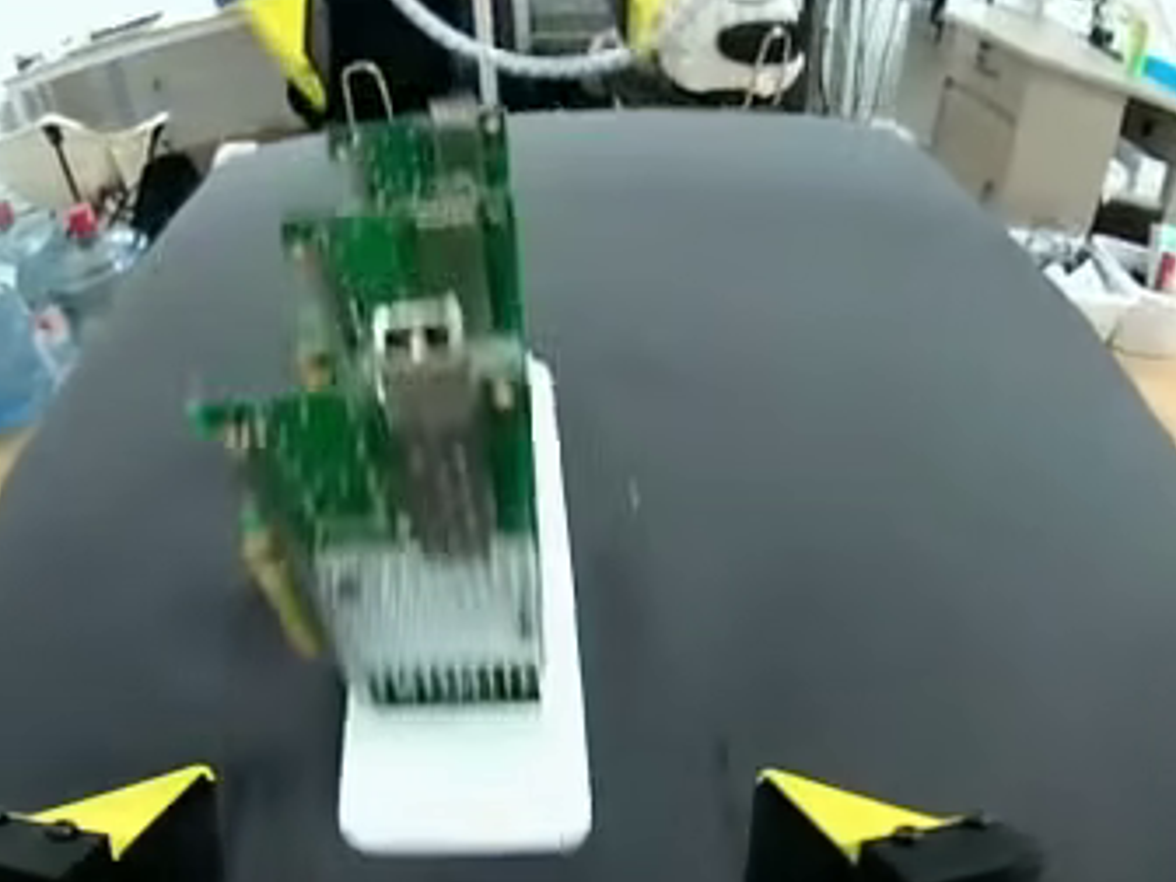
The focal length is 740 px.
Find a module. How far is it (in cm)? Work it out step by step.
Position in the image: (390, 470)
Edges: (197, 421), (529, 400)
Span in pixels = √((529 - 197)² + (421 - 400)²) = 333 px
True span ≈ 6.4 cm
Distance from the camera = focal length × true span / span in pixels = 740 × 6.4 / 333 = 14.2 cm
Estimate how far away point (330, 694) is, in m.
0.255
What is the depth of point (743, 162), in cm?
52.7
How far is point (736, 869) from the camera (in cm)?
19.9
